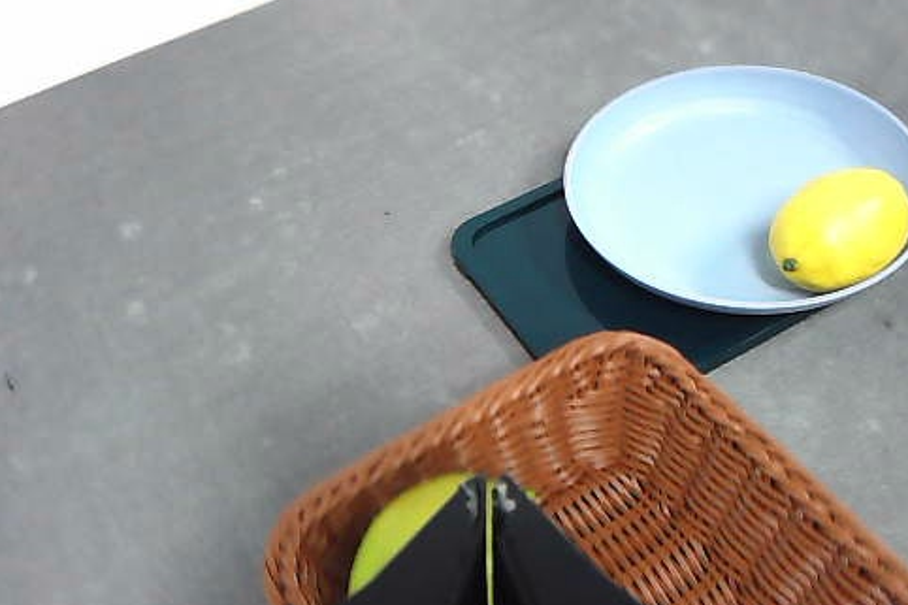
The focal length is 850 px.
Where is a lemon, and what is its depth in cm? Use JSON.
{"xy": [841, 228], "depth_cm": 42.5}
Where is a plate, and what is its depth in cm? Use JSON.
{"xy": [682, 170], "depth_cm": 54.2}
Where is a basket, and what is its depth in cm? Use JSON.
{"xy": [645, 462], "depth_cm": 39.9}
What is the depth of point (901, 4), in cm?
64.1
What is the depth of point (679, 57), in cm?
63.0
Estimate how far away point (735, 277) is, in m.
0.481
